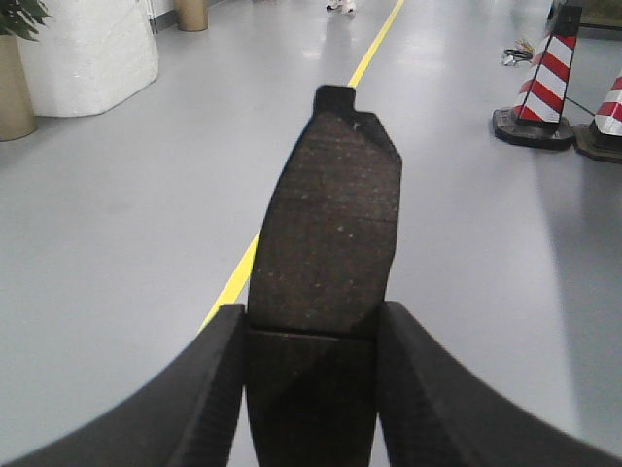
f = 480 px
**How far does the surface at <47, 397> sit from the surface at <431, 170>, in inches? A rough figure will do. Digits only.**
67

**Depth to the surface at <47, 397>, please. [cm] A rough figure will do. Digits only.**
122

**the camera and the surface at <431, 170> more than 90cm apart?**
Yes

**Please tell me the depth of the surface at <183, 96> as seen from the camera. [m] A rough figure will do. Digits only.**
2.82

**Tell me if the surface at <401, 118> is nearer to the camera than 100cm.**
No

